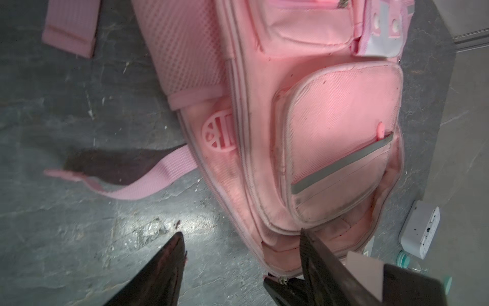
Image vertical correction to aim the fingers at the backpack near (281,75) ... Up.
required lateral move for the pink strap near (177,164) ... Left.
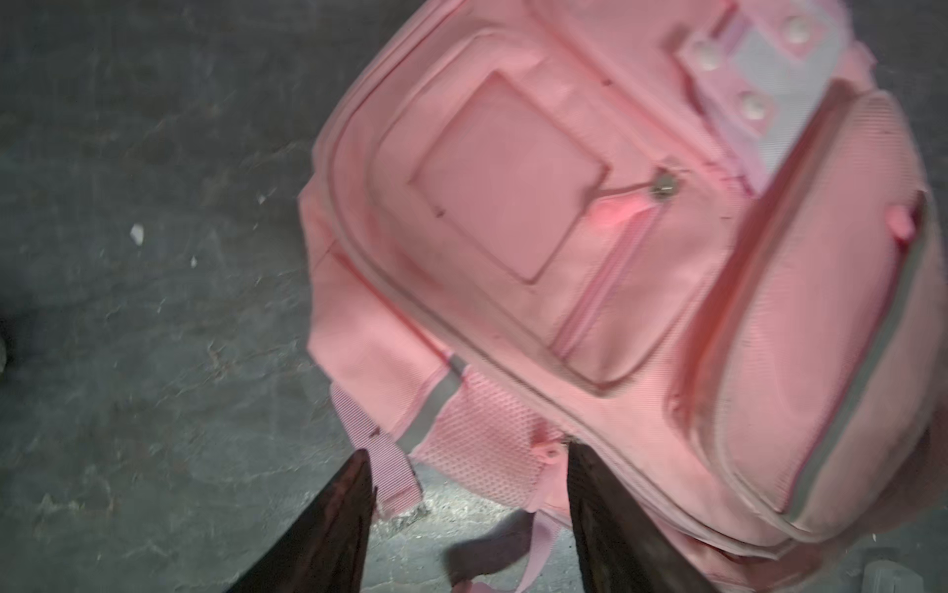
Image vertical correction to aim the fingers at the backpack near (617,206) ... Up.
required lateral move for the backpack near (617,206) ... Right.
